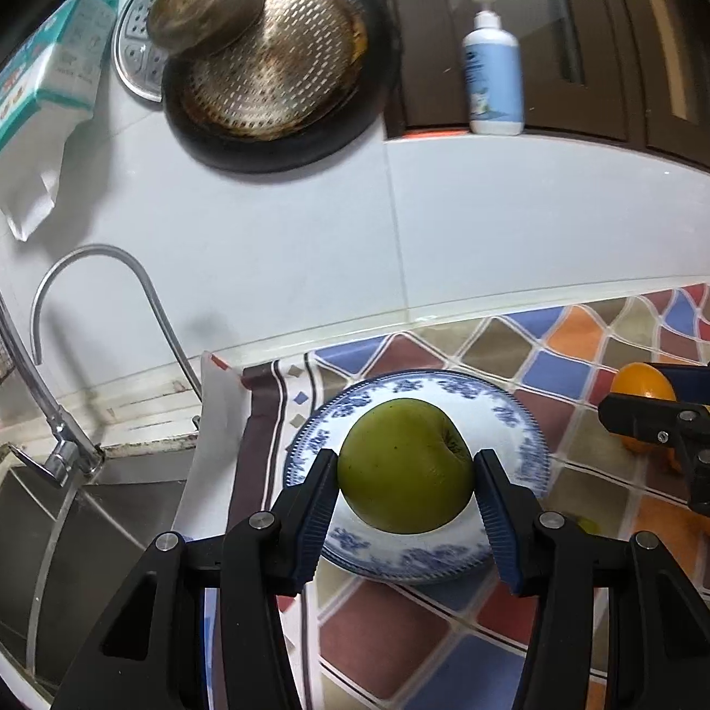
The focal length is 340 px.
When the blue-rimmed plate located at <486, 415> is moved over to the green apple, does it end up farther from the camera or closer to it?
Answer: Closer
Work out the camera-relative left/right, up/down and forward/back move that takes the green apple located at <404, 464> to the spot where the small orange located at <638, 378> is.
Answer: 108 mm to the right / 24 mm up / 35 mm forward
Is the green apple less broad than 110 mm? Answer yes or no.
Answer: Yes
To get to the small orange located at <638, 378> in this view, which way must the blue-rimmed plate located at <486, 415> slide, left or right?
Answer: Right
